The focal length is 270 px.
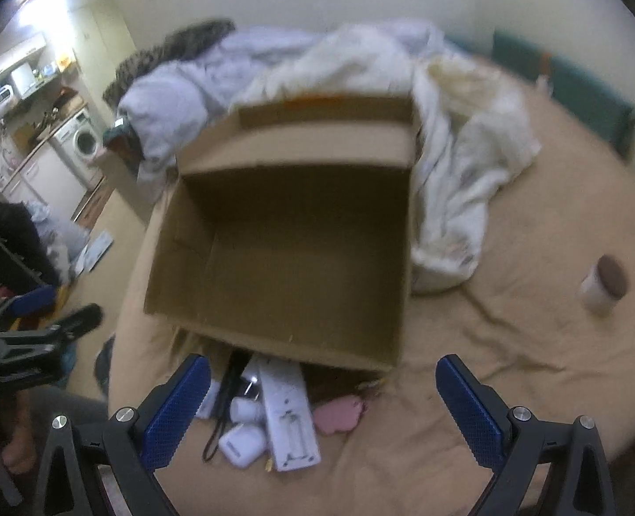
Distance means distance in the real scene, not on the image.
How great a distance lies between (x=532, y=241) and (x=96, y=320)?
1.703 feet

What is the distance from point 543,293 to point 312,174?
1.079 ft

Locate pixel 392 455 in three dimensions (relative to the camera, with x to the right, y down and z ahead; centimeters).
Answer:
(7.4, 19.4, 20.9)

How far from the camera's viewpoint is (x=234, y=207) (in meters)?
0.39

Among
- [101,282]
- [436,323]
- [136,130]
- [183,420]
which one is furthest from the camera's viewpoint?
[101,282]

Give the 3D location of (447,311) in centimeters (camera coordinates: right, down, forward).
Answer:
(15.5, 6.1, 29.1)

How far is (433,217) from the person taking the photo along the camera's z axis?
0.33m

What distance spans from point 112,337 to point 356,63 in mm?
1094

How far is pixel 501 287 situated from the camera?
11.24 inches

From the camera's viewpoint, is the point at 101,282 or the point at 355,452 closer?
the point at 355,452

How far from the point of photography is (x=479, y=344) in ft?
0.84

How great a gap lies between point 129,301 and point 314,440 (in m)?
0.39

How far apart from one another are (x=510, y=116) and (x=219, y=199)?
52.9 cm

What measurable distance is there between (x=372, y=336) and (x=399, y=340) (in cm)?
9.2

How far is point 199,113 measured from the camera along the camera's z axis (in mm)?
547

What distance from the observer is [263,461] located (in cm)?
22.5

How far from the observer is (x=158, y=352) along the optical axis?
1.070 feet

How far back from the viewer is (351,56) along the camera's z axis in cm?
37.3

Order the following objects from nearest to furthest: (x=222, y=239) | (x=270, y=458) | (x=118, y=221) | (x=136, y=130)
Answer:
1. (x=270, y=458)
2. (x=222, y=239)
3. (x=136, y=130)
4. (x=118, y=221)

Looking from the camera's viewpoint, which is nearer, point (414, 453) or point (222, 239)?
point (414, 453)

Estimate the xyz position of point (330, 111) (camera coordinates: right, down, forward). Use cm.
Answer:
(1.8, -22.9, 37.8)

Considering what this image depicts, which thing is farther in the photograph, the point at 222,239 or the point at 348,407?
the point at 222,239

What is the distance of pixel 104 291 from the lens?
1.11 m
